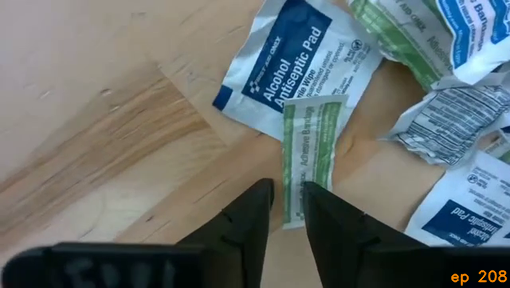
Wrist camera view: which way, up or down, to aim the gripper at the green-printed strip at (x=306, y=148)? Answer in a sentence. For pointing at the green-printed strip at (x=306, y=148), the required shift in the wrist image is up.
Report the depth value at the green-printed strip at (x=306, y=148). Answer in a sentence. The z-distance from the camera to the green-printed strip at (x=306, y=148) is 10 centimetres.
